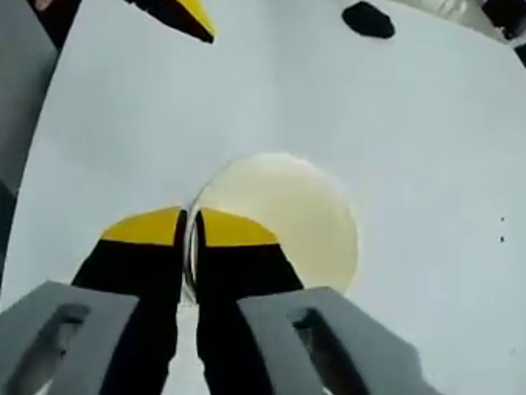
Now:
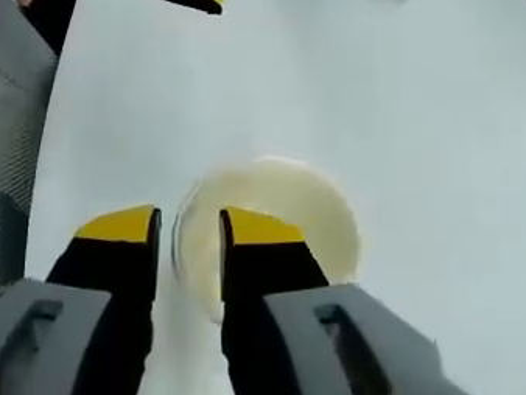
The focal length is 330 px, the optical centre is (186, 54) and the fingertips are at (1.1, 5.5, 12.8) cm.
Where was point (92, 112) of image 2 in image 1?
[85, 109]
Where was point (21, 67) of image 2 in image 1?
[22, 57]
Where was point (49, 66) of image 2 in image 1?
[49, 59]
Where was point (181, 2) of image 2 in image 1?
[179, 28]
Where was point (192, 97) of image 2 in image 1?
[176, 109]
